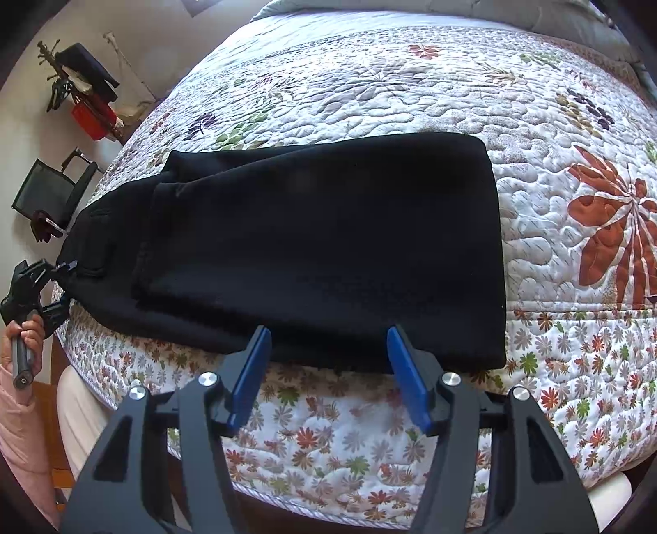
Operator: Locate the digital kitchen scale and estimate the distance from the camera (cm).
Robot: digital kitchen scale not visible
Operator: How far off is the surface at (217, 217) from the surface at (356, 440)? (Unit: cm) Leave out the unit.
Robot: 17.6
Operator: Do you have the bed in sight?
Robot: yes
